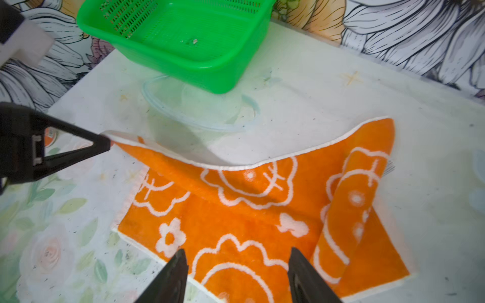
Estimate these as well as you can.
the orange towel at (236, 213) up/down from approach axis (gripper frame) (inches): down: 3.8
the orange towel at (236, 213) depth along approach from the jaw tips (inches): 5.3
